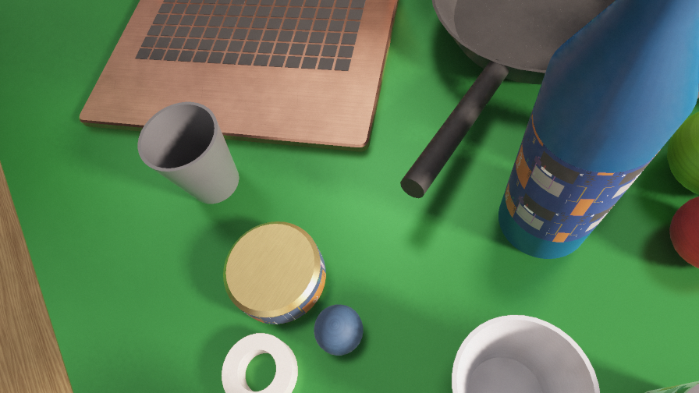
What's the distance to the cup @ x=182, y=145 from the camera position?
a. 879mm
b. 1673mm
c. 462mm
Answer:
c
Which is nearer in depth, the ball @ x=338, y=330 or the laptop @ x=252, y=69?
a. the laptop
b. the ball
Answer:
b
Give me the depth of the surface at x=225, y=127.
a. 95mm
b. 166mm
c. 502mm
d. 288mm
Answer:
c
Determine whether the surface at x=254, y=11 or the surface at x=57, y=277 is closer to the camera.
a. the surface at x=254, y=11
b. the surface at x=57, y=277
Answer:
b
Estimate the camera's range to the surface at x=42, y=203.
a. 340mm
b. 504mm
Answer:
b
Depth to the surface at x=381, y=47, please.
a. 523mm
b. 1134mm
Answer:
a
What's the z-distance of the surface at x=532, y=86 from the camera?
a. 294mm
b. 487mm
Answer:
b
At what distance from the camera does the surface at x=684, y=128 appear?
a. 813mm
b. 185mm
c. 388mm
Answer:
c
